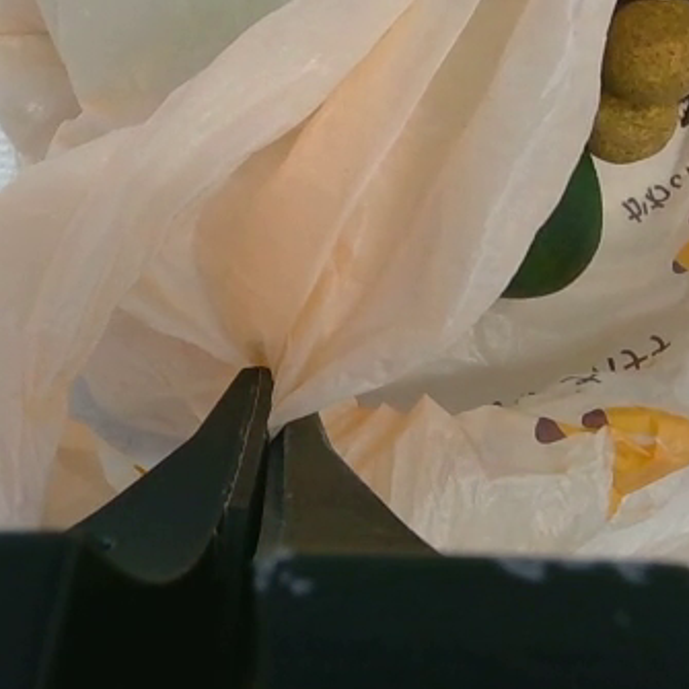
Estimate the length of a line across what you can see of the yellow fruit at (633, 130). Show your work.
Actual size ~ 1.6 cm
Edges: (629, 161), (637, 106)
Apparent size = sqrt((637 - 629)**2 + (161 - 106)**2) = 56 px
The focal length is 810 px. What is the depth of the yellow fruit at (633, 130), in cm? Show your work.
Distance = focal length * actual size / apparent size = 810 * 1.6 / 56 = 23.1 cm
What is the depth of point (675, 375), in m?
0.252
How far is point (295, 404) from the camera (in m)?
0.125
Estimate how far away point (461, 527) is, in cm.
19.9
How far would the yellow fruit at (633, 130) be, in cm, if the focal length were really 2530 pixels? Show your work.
Distance = focal length * actual size / apparent size = 2530 * 1.6 / 56 = 72.3 cm
